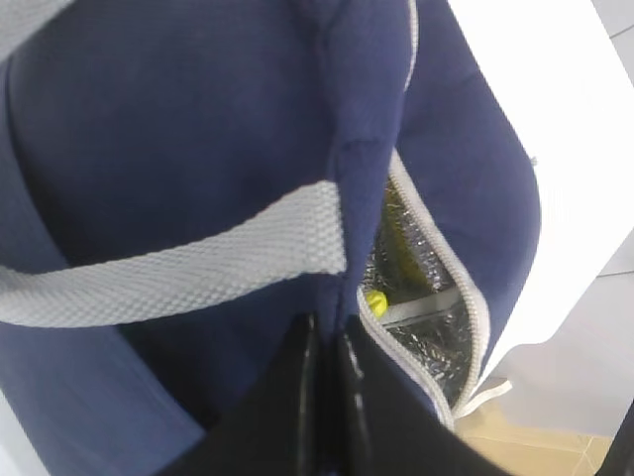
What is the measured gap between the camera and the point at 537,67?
1.717 feet

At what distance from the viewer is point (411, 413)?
76 mm

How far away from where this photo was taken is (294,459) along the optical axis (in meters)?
0.064

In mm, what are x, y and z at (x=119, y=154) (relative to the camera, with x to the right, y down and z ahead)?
(-57, -19, 142)

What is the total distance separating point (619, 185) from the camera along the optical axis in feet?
1.851

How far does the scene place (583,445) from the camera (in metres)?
1.420

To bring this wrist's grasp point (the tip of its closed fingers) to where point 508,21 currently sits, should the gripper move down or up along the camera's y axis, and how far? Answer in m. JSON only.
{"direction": "up", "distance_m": 0.240}

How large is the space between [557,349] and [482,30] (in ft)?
2.565

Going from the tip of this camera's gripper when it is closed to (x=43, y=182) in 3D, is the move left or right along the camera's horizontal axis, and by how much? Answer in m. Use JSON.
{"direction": "left", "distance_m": 0.082}

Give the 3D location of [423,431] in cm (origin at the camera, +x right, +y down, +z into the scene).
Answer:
(1.5, 3.0, 7.1)

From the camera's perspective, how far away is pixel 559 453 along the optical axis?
1447mm

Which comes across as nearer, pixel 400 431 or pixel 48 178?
pixel 400 431

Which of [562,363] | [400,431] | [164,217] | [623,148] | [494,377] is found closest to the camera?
[400,431]

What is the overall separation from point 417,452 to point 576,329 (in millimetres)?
1021

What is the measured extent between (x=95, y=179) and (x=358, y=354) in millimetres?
94

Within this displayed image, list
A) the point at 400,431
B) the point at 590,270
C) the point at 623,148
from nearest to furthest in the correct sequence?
the point at 400,431, the point at 590,270, the point at 623,148

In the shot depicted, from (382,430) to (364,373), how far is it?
0.017 m

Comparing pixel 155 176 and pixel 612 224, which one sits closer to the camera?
pixel 155 176

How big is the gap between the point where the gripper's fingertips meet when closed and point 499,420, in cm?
144.1

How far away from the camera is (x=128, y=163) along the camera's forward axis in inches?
5.57

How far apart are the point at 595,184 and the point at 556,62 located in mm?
142

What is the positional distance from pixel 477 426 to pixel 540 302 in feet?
3.391

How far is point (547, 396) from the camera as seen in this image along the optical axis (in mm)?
1142

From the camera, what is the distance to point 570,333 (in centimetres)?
96.6

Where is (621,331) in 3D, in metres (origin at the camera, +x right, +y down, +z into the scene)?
(0.529, 0.192, 0.855)

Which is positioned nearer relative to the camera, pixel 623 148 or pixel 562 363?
pixel 623 148

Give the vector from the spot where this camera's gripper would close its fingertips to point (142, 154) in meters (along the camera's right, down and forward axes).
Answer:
(-0.053, -0.051, 0.021)
